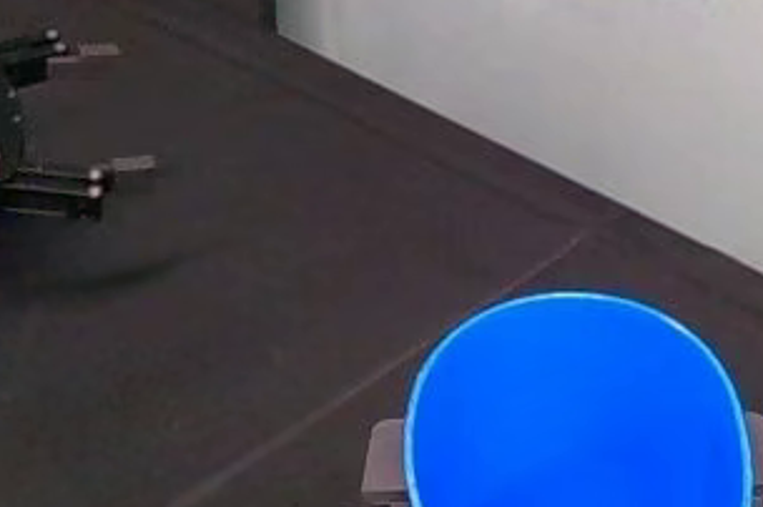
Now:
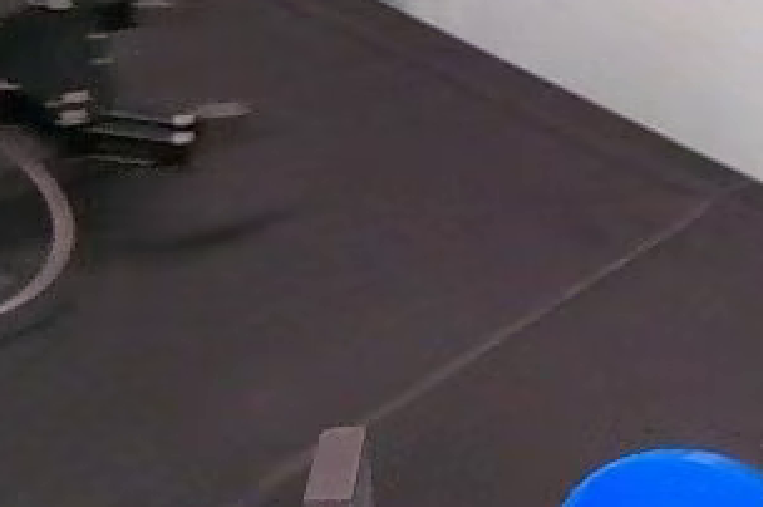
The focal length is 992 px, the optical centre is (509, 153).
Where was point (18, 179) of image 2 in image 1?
out of view
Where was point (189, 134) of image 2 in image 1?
[102, 187]
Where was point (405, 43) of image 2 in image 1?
[306, 80]
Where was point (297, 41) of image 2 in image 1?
[201, 78]
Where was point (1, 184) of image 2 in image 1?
out of view
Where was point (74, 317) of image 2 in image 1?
out of view
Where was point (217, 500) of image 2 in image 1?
out of view
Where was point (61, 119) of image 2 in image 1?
out of view
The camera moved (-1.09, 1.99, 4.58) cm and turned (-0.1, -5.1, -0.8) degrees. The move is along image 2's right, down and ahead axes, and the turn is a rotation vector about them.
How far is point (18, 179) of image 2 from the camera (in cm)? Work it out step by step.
Same point in image 1: out of view, so can't triangulate
Estimated depth ≈ 52.8 cm
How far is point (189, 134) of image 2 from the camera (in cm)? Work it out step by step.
Same point in image 1: (102, 187)
Lens distortion: small
With the camera's turn undone = (102, 187) rotated by (0.1, 5.1, 0.8) degrees = (201, 179)
Shift in y = 179 − 134 = 45 px
Pixels from centre = 179 − 153 = 26 px
Depth = (focal length × move down − pixels from centre × move ahead) / shift = (992 × 1.99 − 26 × 4.58) / 45 = (1974.08 − 119.08) / 45 = 1855 / 45 = 41.2 cm
